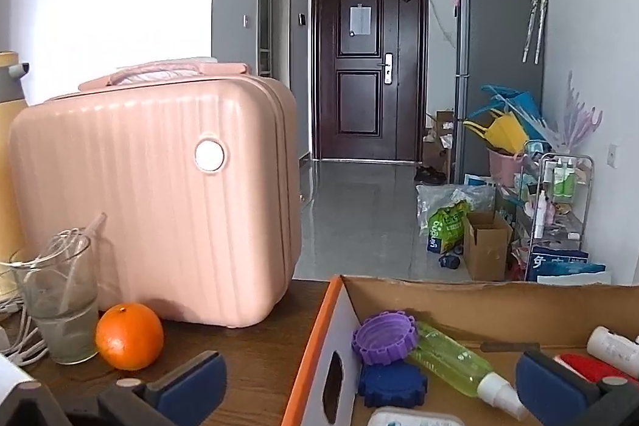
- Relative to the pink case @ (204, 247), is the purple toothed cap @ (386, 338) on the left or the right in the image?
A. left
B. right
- B
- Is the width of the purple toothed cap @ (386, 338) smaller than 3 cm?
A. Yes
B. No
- B
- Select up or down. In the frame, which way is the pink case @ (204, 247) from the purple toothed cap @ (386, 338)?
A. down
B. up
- B
